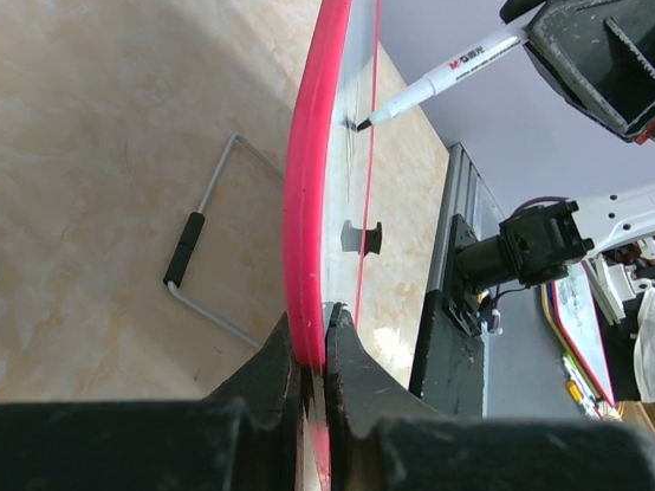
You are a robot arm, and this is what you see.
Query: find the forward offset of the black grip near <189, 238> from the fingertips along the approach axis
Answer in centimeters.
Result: 11.2 cm.
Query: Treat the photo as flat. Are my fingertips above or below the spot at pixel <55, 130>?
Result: Below.
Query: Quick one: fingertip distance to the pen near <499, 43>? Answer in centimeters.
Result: 13.9 cm.
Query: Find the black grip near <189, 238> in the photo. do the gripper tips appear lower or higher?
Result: Lower.
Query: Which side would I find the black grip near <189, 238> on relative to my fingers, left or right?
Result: Left.
